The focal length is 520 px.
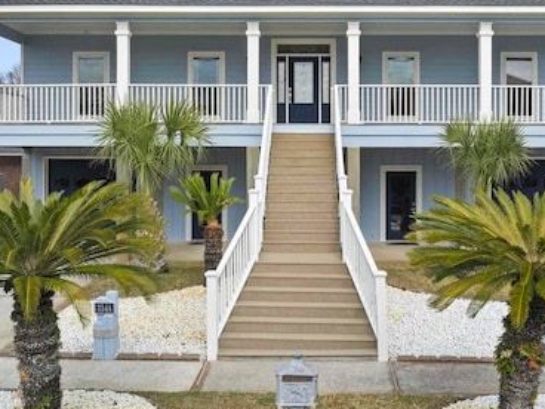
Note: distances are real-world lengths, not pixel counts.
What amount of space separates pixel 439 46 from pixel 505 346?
1125cm

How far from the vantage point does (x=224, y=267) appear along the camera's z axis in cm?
718

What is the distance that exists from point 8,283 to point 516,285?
165 inches

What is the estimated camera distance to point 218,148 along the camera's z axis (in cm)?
1408

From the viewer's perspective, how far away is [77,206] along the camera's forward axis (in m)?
4.77

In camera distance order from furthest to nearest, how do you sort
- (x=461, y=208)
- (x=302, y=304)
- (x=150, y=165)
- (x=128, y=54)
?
(x=128, y=54) > (x=150, y=165) > (x=302, y=304) > (x=461, y=208)

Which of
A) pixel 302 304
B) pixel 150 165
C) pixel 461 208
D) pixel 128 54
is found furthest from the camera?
pixel 128 54

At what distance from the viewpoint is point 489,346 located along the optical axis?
7060mm

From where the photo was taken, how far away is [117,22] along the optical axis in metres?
12.4

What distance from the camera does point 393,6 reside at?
11797 millimetres

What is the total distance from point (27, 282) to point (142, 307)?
4.80 m

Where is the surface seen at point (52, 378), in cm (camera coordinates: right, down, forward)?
(-187, 147, 477)

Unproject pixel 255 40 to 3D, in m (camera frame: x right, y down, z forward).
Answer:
(-0.39, -3.91, 12.23)

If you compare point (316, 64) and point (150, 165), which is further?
point (316, 64)

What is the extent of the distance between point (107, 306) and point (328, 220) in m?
4.56

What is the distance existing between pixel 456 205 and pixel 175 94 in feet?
30.6

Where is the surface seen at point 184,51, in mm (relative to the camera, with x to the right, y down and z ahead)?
(-2415, -4256, 14324)

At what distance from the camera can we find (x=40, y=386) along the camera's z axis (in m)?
4.69

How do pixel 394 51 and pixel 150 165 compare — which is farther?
pixel 394 51

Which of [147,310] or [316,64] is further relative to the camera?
[316,64]

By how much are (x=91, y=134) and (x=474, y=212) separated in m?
10.2

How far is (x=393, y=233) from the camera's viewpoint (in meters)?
14.2

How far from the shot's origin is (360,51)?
46.4 ft
